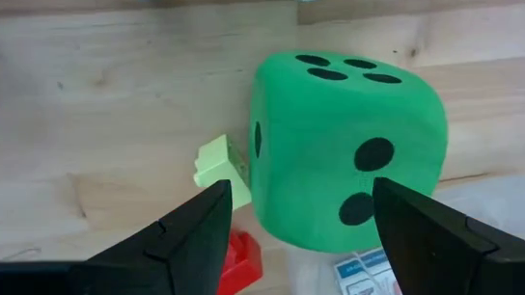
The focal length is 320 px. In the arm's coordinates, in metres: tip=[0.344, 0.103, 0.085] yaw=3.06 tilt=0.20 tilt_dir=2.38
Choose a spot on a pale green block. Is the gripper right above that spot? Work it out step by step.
Pale green block: pixel (219, 163)
Going straight down, the gripper lands at: (300, 172)
Gap right in the picture ≈ -0.033 m
Gap up in the picture ≈ -0.021 m (as if seen from straight overhead; perspective puts the point's pixel above the landing spot)
Picture right, in the arm's axes = (cos(yaw), sin(yaw)) = (cos(3.06), sin(3.06)) = (-0.997, 0.082)
Picture up, in the arm's axes = (-sin(yaw), cos(yaw)) = (-0.082, -0.997)
Move = gap right × picture right + gap up × picture up = -0.033 × (-0.997, 0.082) + (-0.021) × (-0.082, -0.997) = (0.035, 0.018) m
Target = tip + move = (0.344, 0.103) + (0.035, 0.018) = (0.379, 0.121) m
Distance to move = √(0.035² + 0.018²) = 0.039 m
Lined up (within 0.02 m)? 0.039 ≥ 0.02, so no
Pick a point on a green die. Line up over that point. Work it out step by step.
Green die: pixel (348, 116)
Going straight down, the gripper lands at: (300, 172)
Gap right in the picture ≈ 0.018 m
Gap up in the picture ≈ 0.022 m
Picture right, in the arm's axes = (cos(yaw), sin(yaw)) = (cos(3.06), sin(3.06)) = (-0.997, 0.082)
Picture up, in the arm's axes = (-sin(yaw), cos(yaw)) = (-0.082, -0.997)
Move = gap right × picture right + gap up × picture up = 0.018 × (-0.997, 0.082) + 0.022 × (-0.082, -0.997) = (-0.020, -0.020) m
Target = tip + move = (0.344, 0.103) + (-0.020, -0.020) = (0.324, 0.083) m
Distance to move = √((-0.020)² + (-0.020)²) = 0.028 m
Lined up before the move (within 0.02 m)? 0.028 ≥ 0.02, so no
